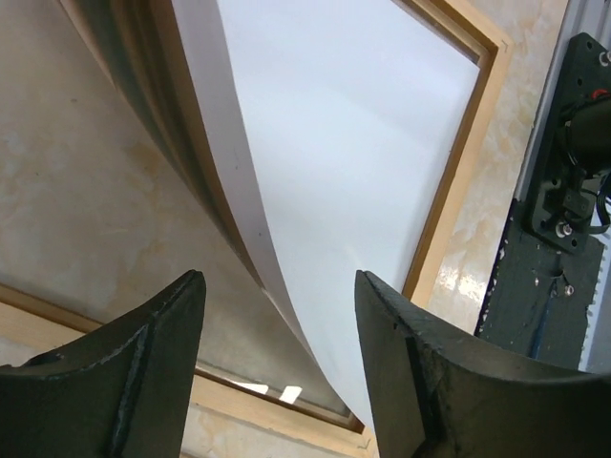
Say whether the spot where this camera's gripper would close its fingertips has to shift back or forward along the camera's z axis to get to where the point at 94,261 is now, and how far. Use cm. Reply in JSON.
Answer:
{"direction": "forward", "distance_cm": 6.9}

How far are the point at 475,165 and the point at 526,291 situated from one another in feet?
0.37

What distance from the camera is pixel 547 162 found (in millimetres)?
364

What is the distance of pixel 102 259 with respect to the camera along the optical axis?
0.721ft

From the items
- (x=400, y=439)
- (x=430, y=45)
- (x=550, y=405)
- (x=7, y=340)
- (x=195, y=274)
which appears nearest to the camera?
(x=550, y=405)

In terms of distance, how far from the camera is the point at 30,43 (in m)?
0.21

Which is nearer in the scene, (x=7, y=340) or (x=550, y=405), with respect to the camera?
(x=550, y=405)

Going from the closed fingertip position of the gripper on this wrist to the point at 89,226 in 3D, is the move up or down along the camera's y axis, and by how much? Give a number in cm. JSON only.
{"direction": "up", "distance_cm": 2.1}

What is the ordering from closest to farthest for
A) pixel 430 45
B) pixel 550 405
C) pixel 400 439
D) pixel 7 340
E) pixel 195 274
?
pixel 550 405 → pixel 400 439 → pixel 195 274 → pixel 7 340 → pixel 430 45

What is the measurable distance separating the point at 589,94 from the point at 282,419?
39.3 cm

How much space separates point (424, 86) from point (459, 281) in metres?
0.15

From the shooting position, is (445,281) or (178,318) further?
(445,281)

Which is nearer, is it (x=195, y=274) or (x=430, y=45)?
(x=195, y=274)

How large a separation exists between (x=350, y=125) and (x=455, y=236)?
12.2 centimetres

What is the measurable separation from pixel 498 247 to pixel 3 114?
13.98 inches

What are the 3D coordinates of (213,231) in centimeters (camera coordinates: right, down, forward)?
(-5.6, 0.1, 24.7)

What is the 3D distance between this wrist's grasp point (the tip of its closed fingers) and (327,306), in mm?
133

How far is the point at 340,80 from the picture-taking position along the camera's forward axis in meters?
0.29

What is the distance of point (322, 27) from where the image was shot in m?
0.29

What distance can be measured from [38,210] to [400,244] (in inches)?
9.04

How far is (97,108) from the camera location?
0.732ft

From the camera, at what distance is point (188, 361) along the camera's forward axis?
0.12 metres

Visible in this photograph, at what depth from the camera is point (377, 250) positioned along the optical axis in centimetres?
29.4

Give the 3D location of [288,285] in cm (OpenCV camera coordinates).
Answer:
(-1.1, 3.6, 26.5)

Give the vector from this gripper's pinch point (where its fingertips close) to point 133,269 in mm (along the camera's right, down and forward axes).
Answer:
(-88, 4, 78)

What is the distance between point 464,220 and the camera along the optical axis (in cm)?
33.4

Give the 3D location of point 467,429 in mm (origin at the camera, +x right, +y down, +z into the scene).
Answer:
(24, 30, 62)
